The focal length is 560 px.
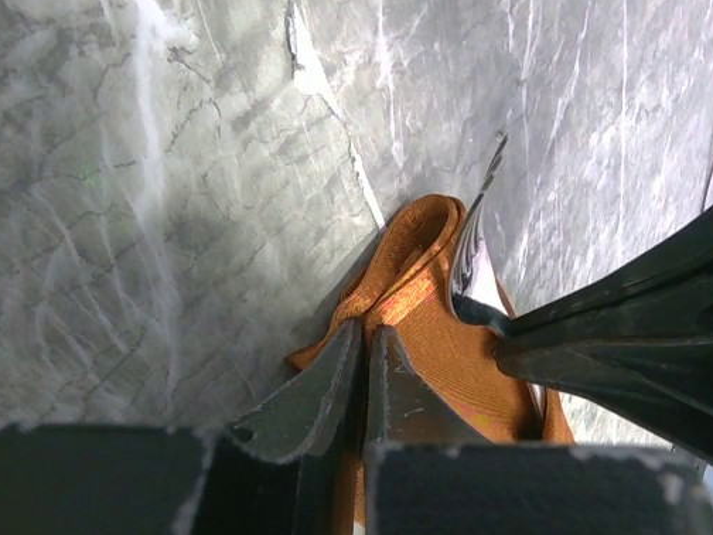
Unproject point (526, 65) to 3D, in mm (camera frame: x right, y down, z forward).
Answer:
(65, -77, 208)

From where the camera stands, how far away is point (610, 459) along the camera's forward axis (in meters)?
0.032

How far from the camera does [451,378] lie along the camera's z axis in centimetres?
17.9

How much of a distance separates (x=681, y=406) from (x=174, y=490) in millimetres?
165

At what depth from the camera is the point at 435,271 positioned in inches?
6.14

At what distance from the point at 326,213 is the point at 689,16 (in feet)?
1.092

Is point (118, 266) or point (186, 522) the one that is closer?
point (186, 522)

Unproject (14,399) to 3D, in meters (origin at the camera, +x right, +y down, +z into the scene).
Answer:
(-0.060, 0.023, 0.101)

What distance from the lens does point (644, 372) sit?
0.489 ft

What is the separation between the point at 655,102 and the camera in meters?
0.317

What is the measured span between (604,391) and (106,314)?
0.466 ft

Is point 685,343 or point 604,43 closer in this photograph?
point 685,343

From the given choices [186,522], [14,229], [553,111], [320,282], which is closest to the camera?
[186,522]

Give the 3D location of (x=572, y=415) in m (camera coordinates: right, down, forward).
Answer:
(0.113, 0.078, 0.282)

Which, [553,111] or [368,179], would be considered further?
[553,111]

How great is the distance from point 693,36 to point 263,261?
367mm

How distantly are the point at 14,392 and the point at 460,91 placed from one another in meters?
0.148

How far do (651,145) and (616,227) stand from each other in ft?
0.218

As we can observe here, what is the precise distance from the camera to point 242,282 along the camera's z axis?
0.429 ft

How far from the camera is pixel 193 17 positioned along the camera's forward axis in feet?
0.376

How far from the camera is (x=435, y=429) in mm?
79

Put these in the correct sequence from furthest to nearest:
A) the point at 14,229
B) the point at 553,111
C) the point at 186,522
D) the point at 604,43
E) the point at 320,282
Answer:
the point at 604,43, the point at 553,111, the point at 320,282, the point at 14,229, the point at 186,522

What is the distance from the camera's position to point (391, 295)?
15.0 cm
